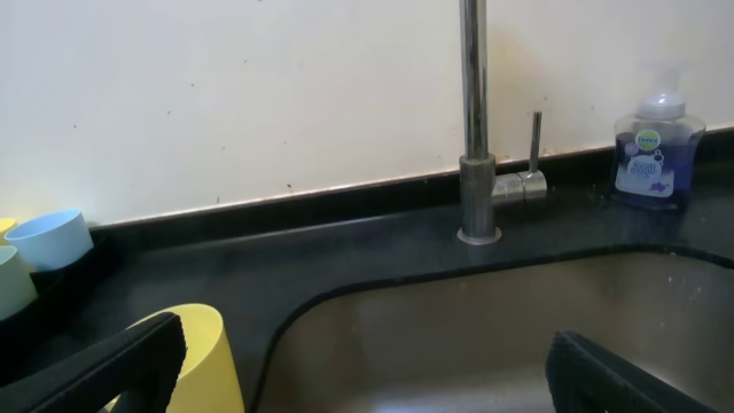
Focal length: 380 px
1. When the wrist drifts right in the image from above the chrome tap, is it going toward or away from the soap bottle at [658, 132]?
Toward
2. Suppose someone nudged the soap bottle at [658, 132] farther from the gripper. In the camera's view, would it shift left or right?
Right
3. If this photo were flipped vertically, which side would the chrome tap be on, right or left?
Right
